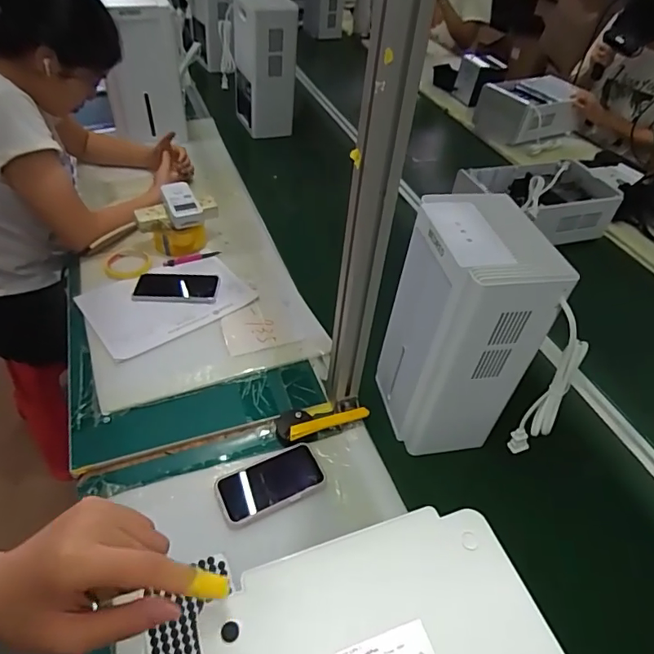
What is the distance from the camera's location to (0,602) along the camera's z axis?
0.882 ft

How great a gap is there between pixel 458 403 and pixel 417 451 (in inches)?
4.59

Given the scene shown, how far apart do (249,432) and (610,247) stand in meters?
1.091

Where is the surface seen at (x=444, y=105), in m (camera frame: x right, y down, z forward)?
(0.446, -0.837, 1.868)

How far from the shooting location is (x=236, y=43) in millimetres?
1528

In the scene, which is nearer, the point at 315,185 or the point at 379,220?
the point at 379,220

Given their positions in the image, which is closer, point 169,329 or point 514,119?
point 169,329

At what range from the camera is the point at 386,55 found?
0.435 m

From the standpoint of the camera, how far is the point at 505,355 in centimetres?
64.0

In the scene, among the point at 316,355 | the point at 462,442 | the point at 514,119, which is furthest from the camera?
the point at 514,119

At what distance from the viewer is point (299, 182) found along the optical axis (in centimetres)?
136.3

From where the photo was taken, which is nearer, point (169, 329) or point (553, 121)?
point (169, 329)

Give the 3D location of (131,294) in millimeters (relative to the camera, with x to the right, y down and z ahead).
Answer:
(-388, -64, 980)

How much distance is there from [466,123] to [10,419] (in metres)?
1.869

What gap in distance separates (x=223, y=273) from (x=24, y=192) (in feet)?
1.354

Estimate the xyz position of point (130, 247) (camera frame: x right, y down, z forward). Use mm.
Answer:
(-432, -174, 1083)

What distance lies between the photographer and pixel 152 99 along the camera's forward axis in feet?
4.607

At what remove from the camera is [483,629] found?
292 millimetres

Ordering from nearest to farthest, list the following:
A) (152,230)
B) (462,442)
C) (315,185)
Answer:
(462,442)
(152,230)
(315,185)

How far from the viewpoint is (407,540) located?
1.062ft

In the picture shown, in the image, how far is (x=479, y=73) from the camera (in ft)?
5.939

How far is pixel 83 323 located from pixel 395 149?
0.704 metres

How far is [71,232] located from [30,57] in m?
0.334
